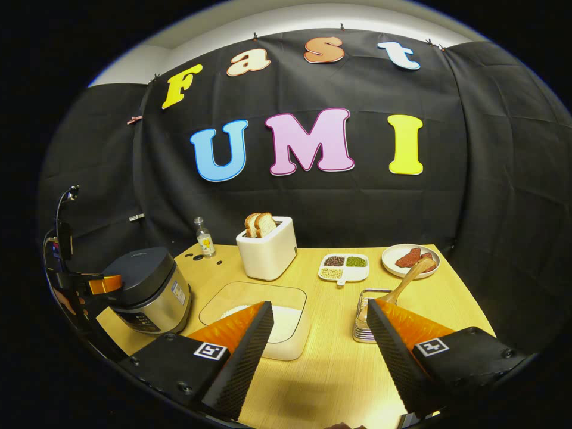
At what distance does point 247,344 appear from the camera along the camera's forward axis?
0.259 feet

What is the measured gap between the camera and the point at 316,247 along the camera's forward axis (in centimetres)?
87.3

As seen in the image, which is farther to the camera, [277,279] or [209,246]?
[209,246]

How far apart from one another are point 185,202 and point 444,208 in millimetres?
1345

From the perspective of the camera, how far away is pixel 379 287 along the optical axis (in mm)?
450

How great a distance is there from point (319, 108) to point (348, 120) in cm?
13.8

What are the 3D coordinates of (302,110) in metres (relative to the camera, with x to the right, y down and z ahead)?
(0.050, -0.504, 0.705)

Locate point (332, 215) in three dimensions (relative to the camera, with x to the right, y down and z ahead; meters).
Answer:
(0.204, 0.004, 0.818)

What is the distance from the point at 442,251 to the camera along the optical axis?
0.763m

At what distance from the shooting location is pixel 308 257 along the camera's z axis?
0.705m

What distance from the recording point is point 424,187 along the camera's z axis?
27.59 inches

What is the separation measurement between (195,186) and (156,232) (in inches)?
18.96

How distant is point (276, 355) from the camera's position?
0.254 meters

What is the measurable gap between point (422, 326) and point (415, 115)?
954 millimetres

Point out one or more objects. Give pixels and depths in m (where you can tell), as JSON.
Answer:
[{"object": "wooden spoon", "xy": [409, 277], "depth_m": 0.272}, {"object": "wire chopstick holder", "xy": [365, 319]}, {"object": "small bottle", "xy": [204, 237], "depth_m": 0.761}, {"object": "white toaster", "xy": [267, 249], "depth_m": 0.553}, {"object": "wooden table", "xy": [322, 381]}, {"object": "cooker", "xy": [149, 292]}]

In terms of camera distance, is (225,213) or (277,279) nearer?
(277,279)

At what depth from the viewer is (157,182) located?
92.8 centimetres

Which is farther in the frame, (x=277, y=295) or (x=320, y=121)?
(x=320, y=121)
